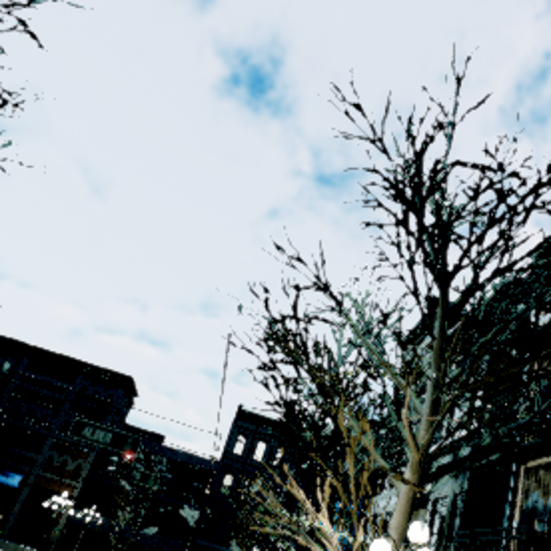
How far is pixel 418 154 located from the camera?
9.16m

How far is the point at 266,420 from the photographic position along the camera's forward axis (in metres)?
51.1

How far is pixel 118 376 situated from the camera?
48.4 metres

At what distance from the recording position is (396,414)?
9.83m
